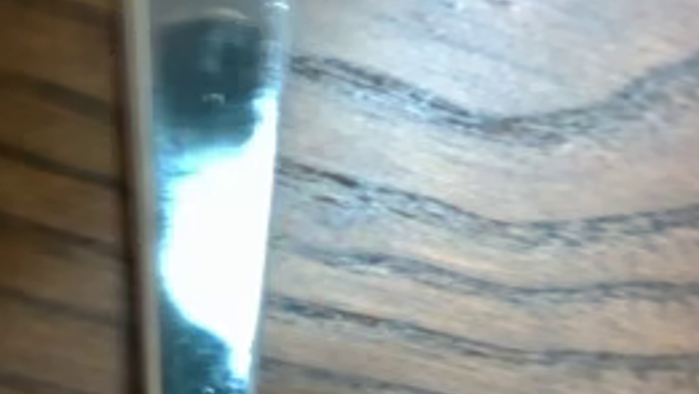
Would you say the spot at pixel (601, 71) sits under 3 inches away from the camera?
Nope.
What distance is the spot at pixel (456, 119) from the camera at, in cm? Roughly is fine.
Roughly 9 centimetres.
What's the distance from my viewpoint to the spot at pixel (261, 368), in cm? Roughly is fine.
Roughly 9 centimetres.
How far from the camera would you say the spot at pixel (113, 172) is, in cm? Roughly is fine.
Roughly 8 centimetres.
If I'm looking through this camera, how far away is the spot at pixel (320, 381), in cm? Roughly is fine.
Roughly 9 centimetres.
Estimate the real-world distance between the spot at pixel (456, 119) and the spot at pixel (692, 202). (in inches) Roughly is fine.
Roughly 1 inch.
